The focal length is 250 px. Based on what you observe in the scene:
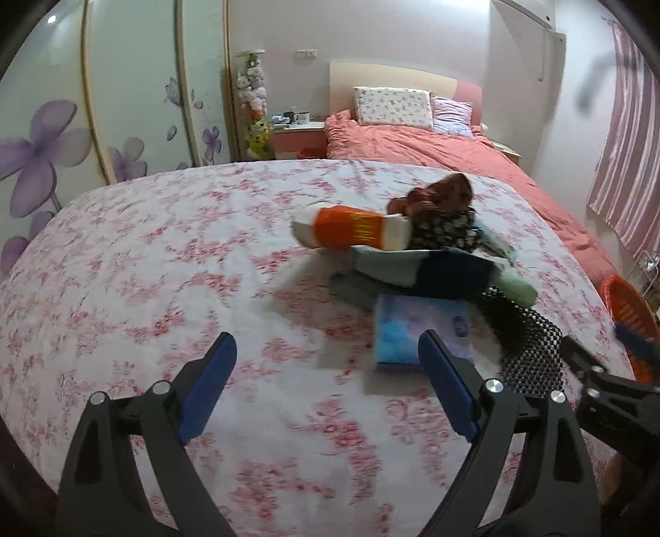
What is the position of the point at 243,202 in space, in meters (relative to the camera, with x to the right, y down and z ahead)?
(-0.118, -0.094, 0.331)

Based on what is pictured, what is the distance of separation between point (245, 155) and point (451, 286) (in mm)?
2411

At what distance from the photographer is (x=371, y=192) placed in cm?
35.2

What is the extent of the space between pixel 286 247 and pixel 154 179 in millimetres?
422

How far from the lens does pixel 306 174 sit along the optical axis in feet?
1.311

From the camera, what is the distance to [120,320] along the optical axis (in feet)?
0.596

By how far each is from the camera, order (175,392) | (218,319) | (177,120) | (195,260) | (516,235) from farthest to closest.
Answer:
(177,120), (516,235), (195,260), (218,319), (175,392)

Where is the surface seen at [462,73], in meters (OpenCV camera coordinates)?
(1.279, -1.889, 1.626)

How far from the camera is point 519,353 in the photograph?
0.167m

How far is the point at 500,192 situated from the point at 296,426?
50.9cm

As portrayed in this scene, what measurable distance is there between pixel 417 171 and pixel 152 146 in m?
1.248

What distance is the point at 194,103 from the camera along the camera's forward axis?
1.214 meters

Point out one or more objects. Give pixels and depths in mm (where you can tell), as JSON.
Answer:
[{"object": "dark blue wrapper", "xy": [450, 273], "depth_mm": 171}, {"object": "orange-and-white packet", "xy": [355, 231], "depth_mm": 189}, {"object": "salmon cover", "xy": [413, 141], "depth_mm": 1506}, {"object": "floral tablecloth", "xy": [165, 269], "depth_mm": 234}, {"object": "blue tissue pack", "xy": [417, 331]}, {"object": "black mesh sheet", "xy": [524, 335]}]

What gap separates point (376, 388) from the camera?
156 millimetres

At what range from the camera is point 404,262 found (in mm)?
177

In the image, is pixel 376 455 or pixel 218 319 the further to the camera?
pixel 218 319

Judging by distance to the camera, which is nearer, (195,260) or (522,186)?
(195,260)

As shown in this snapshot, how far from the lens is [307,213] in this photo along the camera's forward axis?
0.202 metres
